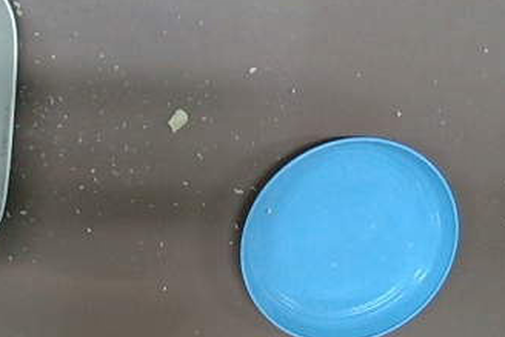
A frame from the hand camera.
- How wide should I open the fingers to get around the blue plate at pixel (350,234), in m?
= 0.198
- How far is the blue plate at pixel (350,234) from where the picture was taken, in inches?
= 21.3
